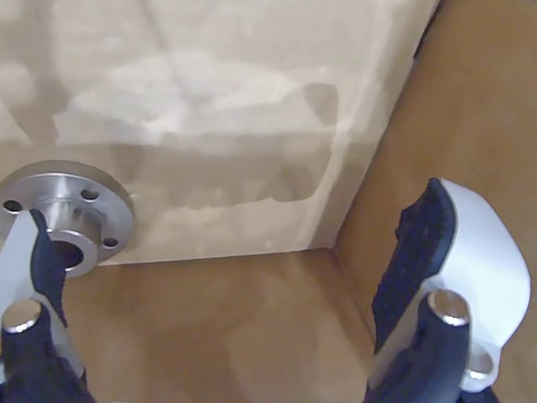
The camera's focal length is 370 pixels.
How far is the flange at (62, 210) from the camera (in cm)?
14.6
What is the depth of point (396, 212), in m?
0.155
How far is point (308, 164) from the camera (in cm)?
16.2
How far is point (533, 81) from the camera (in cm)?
10.2
